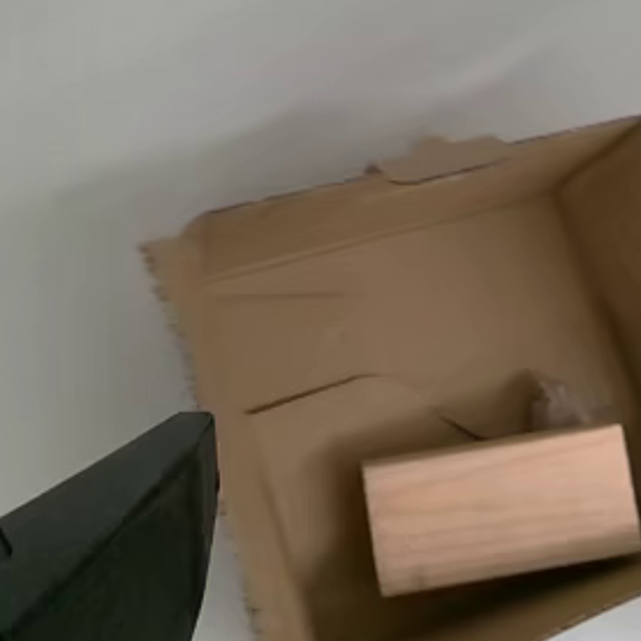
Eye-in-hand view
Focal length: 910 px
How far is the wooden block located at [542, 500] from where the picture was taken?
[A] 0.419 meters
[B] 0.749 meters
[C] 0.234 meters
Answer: [A] 0.419 meters
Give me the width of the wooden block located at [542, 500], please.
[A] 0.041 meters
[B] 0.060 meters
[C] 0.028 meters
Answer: [B] 0.060 meters
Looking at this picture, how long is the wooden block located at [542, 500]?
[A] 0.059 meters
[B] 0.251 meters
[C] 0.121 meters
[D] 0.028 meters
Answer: [C] 0.121 meters
